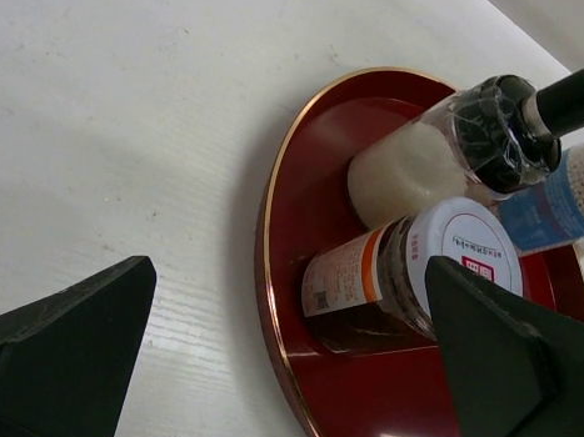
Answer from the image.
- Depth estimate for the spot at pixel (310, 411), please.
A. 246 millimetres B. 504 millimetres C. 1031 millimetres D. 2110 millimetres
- A
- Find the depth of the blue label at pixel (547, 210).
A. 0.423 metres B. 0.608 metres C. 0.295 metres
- C
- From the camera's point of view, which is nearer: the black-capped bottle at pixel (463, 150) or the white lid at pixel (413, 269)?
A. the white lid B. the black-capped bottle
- A
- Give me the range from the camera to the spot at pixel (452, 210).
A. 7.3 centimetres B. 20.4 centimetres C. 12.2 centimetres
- B
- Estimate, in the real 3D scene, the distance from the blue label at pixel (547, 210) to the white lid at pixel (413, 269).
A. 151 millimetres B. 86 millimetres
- A
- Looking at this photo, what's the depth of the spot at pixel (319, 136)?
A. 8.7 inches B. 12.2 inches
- B
